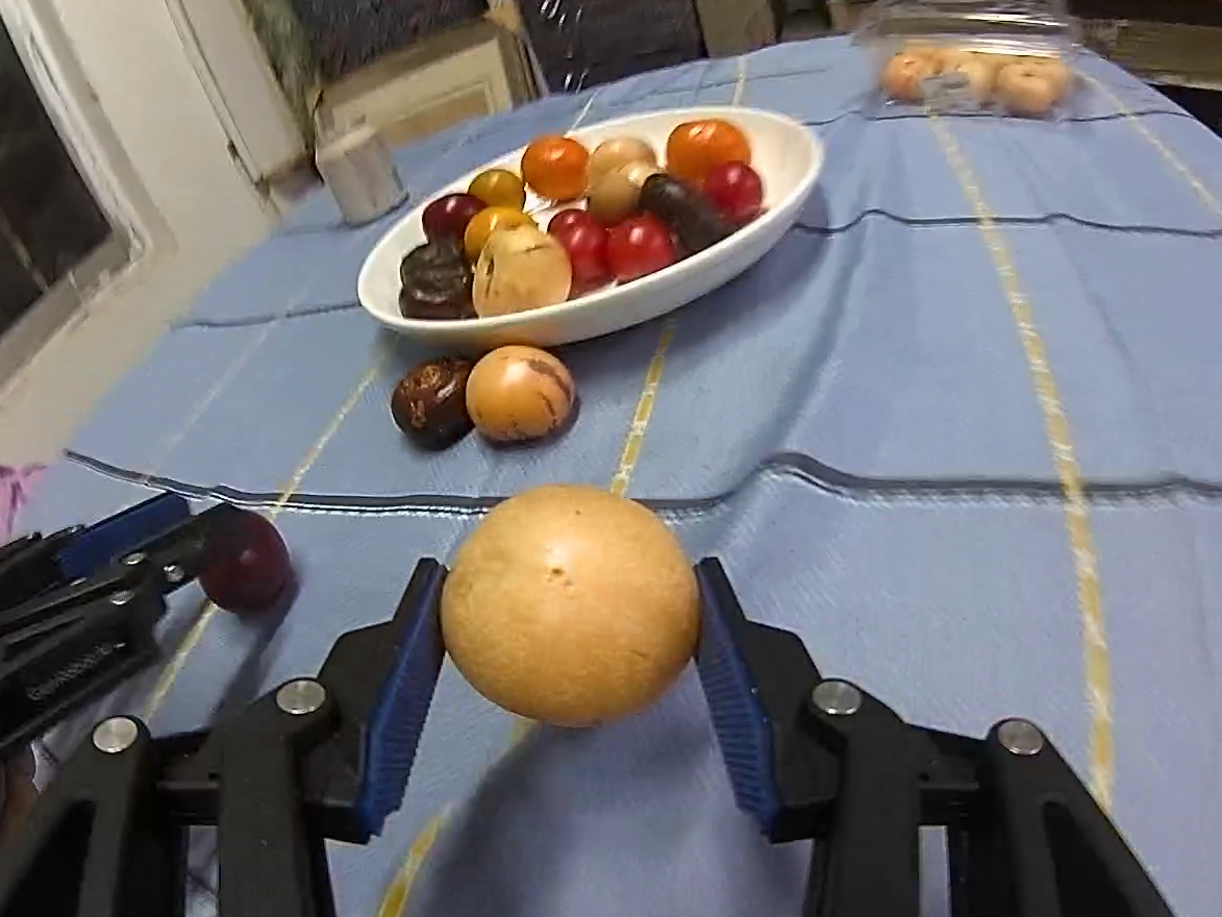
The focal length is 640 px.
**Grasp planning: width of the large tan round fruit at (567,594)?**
4.4cm.

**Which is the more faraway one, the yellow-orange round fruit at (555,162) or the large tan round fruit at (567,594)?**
The yellow-orange round fruit.

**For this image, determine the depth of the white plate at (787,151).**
31.0cm.

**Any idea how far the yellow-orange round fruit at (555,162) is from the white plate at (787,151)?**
14.2cm.

